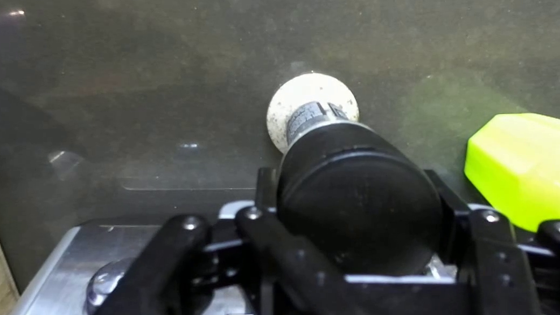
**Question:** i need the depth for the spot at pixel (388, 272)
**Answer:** The spot at pixel (388, 272) has a depth from the camera of 13.9 cm.

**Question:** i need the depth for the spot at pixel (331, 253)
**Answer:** The spot at pixel (331, 253) has a depth from the camera of 13.7 cm.

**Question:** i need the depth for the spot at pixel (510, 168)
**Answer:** The spot at pixel (510, 168) has a depth from the camera of 22.8 cm.

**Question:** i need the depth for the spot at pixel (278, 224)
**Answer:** The spot at pixel (278, 224) has a depth from the camera of 11.6 cm.

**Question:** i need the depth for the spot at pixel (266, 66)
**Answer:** The spot at pixel (266, 66) has a depth from the camera of 26.0 cm.

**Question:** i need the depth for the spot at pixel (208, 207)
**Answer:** The spot at pixel (208, 207) has a depth from the camera of 29.3 cm.

